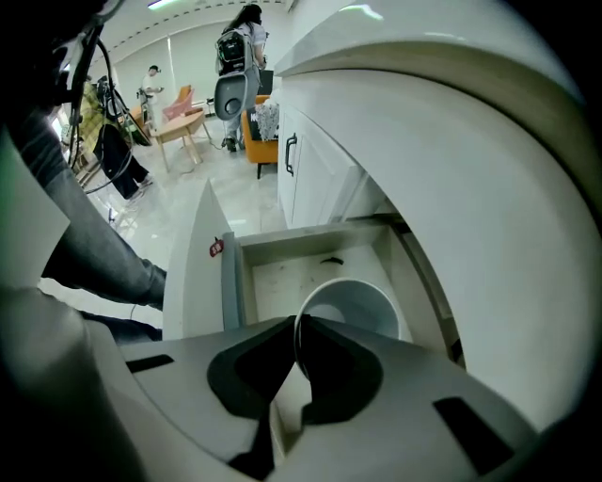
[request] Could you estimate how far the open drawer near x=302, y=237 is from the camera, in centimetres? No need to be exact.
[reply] around 18 centimetres
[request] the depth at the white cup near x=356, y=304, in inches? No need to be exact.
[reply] around 5 inches
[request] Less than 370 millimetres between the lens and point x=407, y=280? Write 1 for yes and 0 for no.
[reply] 1
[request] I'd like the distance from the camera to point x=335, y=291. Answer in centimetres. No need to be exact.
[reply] around 12 centimetres
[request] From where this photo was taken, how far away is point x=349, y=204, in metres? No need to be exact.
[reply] around 0.19 metres
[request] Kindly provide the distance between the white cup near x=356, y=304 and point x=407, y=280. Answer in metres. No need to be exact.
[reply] around 0.12 metres
